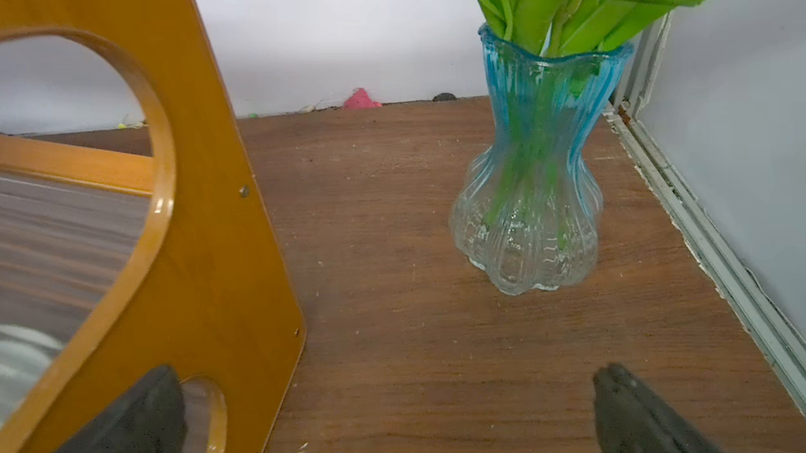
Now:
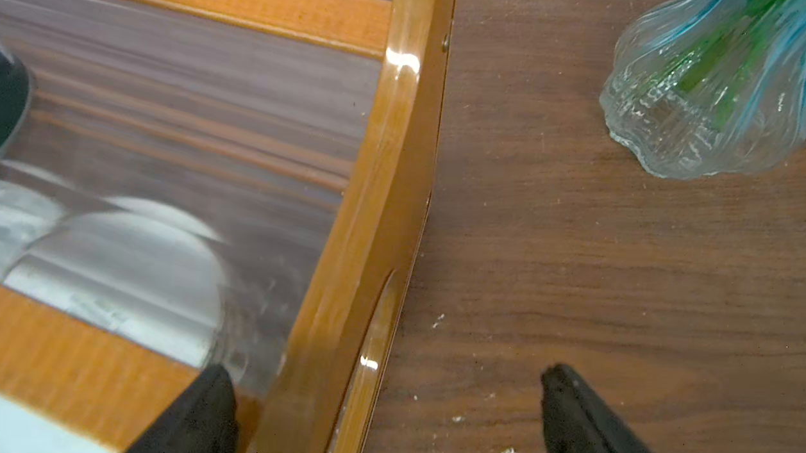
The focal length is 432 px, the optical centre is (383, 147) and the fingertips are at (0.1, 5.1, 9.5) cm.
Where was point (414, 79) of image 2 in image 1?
[167, 214]
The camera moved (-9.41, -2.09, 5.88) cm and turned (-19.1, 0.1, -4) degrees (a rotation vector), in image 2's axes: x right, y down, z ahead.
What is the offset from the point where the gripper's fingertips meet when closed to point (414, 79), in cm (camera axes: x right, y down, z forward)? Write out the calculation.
Same point in image 1: (167, 214)
Lens distortion: small
Without the rotation = (167, 214) rotated by (19.1, -0.1, 4) degrees = (165, 53)
Shift in x = 165 − 414 = -249 px
Pixels from centre = 165 − 383 = -218 px
Depth = (focal length × move right − pixels from centre × move ahead) / shift = (432 × (-9.41) − (-218) × 5.88) / (-249) = (-4065.12 − (-1281.84)) / (-249) = -2783.28 / (-249) = 11.2 cm
Right of the camera ≈ 0.8 cm
Down from the camera ≈ -1.6 cm
Offset = (right, down, depth) − fingertips = (0.8, -1.6, 11.2) − (0.1, 5.1, 9.5) = (0.7, -6.7, 1.7) cm
Between the fingers? no
